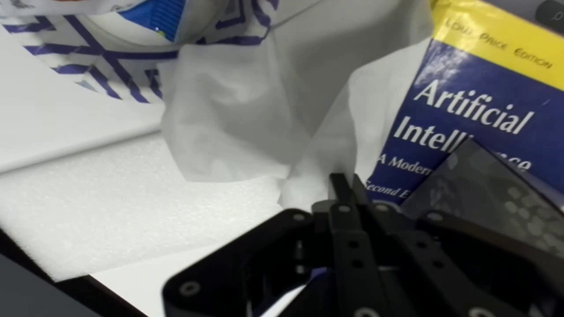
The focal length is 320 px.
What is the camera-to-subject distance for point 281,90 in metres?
0.206

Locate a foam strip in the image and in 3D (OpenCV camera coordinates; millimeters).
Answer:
[131,207], at (-124, 38, 263)

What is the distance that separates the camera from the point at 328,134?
0.167 m

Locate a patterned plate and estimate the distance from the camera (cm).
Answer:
(114,75), 18.6 cm

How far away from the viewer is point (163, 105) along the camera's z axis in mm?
226

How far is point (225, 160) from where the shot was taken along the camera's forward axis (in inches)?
7.46

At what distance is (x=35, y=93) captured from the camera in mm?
216

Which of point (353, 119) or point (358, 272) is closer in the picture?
point (358, 272)

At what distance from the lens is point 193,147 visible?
0.599ft

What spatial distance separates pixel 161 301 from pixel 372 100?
125 mm

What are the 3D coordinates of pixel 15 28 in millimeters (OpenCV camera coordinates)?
(-136, -66, 164)

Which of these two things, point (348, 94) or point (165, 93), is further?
point (165, 93)

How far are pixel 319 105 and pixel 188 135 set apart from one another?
0.097m

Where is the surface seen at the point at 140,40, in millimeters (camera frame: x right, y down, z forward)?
(-89, -74, 201)

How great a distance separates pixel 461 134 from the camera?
0.210m

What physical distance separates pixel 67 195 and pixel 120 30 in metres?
0.140

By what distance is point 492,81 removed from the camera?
0.627ft

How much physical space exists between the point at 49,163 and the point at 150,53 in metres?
0.124

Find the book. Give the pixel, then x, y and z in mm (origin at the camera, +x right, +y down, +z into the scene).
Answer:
[485,88], at (120, -43, 193)

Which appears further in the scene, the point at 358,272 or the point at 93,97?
the point at 93,97

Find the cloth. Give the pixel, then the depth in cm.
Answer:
(229, 119), 18.7 cm
